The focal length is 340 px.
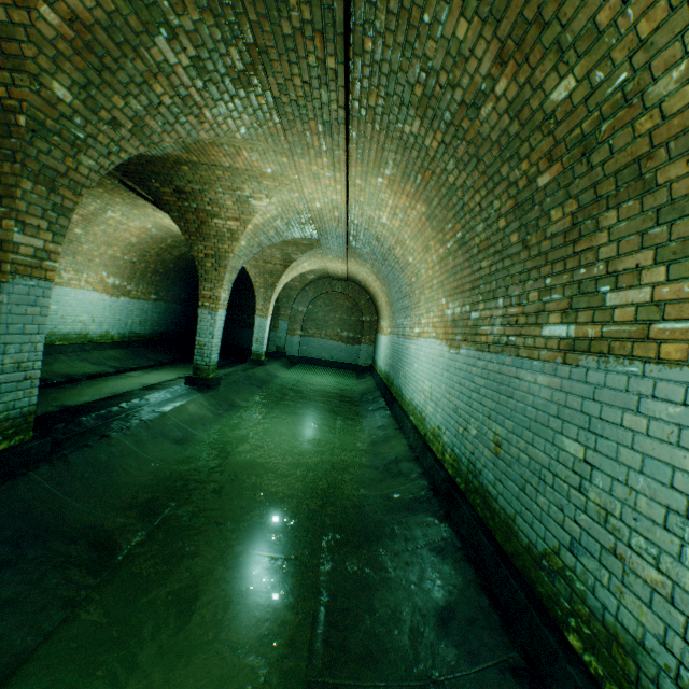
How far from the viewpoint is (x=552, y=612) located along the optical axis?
2.15 metres

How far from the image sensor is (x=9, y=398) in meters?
3.26

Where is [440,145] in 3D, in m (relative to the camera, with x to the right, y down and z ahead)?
(1.01, -2.08, 3.60)

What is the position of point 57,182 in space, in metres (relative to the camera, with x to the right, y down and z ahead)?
(-2.73, -1.54, 3.28)

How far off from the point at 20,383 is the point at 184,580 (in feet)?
8.06

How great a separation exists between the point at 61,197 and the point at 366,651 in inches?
185

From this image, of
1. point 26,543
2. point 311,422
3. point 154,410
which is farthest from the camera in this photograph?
point 311,422

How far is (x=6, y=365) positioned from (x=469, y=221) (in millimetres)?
4865

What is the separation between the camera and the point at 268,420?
311 inches

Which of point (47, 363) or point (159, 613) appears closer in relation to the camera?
point (159, 613)

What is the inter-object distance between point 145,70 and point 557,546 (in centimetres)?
506

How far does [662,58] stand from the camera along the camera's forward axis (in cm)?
153

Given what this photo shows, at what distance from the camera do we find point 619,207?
6.26 feet

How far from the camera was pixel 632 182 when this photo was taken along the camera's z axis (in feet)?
5.95

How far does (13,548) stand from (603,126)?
16.4ft

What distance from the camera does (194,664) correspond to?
225 centimetres

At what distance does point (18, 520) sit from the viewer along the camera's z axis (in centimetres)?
294

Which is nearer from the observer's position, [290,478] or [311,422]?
[290,478]

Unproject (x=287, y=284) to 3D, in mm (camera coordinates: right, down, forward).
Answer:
(-2776, -2935, 16922)

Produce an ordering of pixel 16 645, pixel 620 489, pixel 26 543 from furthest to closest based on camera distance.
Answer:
pixel 26 543 → pixel 16 645 → pixel 620 489

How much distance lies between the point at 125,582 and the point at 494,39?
488 cm

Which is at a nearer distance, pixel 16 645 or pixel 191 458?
pixel 16 645

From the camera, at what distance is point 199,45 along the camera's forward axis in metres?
3.16
